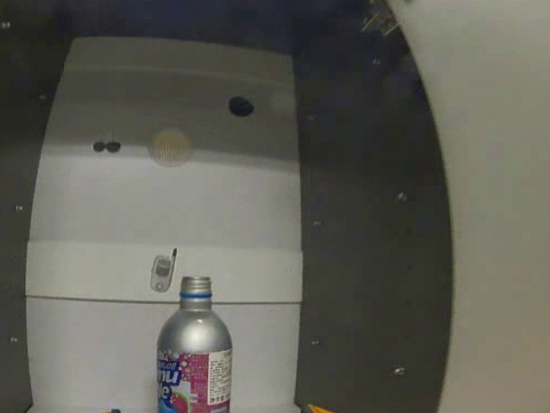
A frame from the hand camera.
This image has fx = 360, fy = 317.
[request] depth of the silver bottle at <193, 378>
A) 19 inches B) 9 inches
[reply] B
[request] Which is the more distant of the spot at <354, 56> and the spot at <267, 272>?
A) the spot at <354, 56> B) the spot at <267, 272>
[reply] B
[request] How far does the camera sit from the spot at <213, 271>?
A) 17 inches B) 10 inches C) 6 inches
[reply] A
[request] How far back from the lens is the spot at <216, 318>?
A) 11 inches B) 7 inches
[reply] A
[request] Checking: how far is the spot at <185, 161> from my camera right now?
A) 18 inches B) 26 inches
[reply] A
